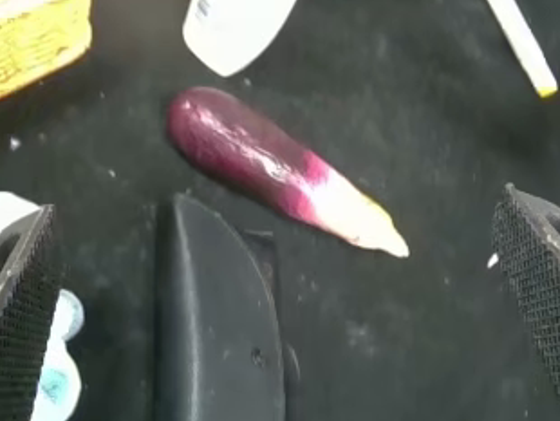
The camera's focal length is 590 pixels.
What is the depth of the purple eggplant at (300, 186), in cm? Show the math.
True span ≈ 17.5 cm
Opposite edges: (172, 105), (408, 254)
Span in pixels = sqrt((408 - 172)^2 + (254 - 105)^2) = 279 px
Distance = focal length * true span / span in pixels = 590 * 17.5 / 279 = 37.0 cm
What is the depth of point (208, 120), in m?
0.338
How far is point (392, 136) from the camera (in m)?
0.416
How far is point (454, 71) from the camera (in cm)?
46.1
